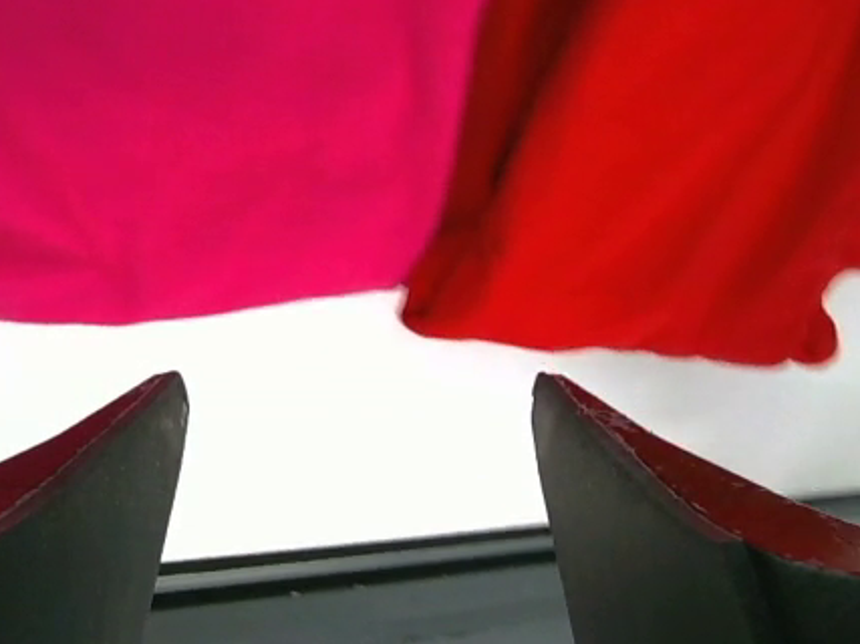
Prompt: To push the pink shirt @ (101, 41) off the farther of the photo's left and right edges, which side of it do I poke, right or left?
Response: left

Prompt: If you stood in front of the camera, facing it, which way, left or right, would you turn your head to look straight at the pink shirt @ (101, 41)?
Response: right

